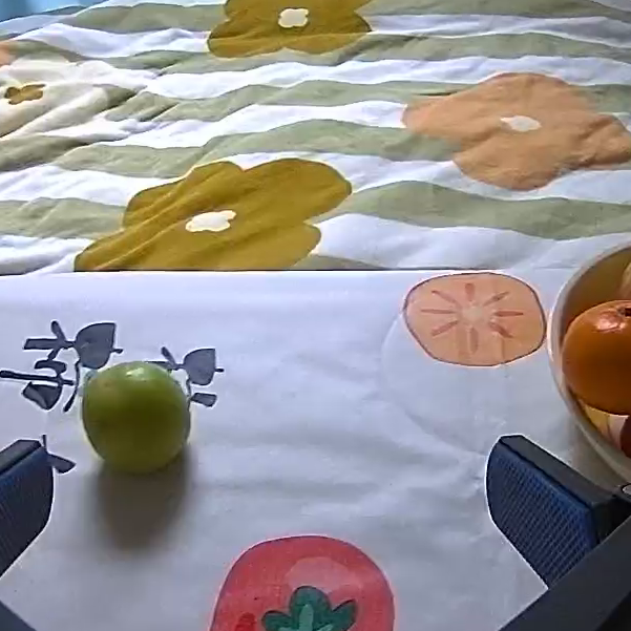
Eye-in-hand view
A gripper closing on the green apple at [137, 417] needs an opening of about 52 millimeters.
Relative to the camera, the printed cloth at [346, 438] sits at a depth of 380 millimeters.
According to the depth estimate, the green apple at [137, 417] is 356 millimeters from the camera.
